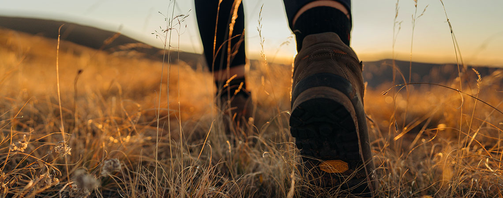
the black sock seen at (322, 24) z distance from camera ... 52 cm
